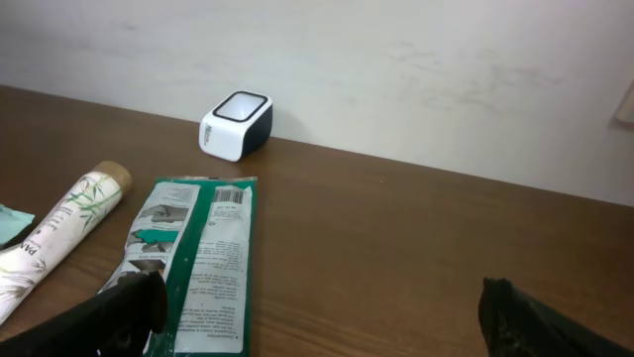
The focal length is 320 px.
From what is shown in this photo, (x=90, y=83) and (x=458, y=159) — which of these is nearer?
(x=458, y=159)

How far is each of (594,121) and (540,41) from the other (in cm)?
16.1

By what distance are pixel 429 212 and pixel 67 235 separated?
43.9 cm

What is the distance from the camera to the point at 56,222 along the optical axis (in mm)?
312

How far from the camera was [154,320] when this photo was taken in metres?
0.095

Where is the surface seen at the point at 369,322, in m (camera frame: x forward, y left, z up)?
(0.294, -0.050, -0.133)

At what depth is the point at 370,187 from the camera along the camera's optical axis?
0.514m

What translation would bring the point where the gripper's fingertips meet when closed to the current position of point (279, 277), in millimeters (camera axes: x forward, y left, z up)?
(236, 35, -68)

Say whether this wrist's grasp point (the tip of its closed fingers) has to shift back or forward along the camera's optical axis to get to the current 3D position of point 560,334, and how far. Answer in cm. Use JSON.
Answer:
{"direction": "back", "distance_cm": 3.1}

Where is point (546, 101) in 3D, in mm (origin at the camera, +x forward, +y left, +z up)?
(508, -370, 121)

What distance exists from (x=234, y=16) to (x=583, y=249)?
64.9cm

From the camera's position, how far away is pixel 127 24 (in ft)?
2.053

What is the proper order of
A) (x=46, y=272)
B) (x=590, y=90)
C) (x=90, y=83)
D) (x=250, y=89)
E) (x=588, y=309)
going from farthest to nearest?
1. (x=90, y=83)
2. (x=250, y=89)
3. (x=590, y=90)
4. (x=588, y=309)
5. (x=46, y=272)

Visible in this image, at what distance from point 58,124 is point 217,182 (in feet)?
1.324

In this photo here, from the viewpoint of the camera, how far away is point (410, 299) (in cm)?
32.1

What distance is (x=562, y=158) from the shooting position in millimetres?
542

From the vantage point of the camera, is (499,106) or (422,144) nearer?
(499,106)

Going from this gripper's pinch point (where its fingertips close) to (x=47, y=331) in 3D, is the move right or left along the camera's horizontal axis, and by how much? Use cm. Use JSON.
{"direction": "left", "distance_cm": 5.2}

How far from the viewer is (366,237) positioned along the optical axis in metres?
0.402

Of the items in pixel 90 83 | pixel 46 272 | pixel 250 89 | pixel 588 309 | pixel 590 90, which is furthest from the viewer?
pixel 90 83

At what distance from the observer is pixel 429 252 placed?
0.390 meters

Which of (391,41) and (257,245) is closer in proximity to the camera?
(257,245)

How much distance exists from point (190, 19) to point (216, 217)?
0.417 meters

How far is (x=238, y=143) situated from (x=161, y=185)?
143mm

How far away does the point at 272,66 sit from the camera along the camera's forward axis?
1.948ft

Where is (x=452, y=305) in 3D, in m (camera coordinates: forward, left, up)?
(0.320, -0.138, -0.129)

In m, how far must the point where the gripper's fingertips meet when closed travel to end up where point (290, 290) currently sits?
0.236
